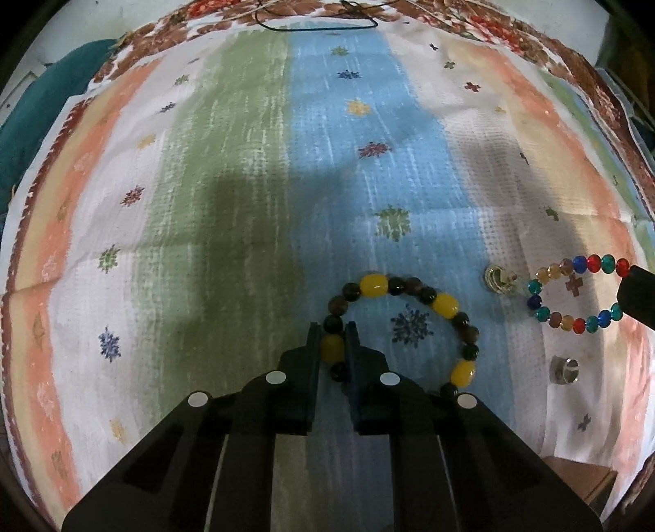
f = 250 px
Q1. Estimate the true distance between the striped cloth at (245, 204) and the spot at (344, 255). Use a full sentence. (Use 'N/A' if it's out of view.)
A1. The real-world distance between the striped cloth at (245, 204) and the spot at (344, 255) is approximately 68 mm.

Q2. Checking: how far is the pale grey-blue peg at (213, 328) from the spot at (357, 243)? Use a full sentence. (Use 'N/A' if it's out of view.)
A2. N/A

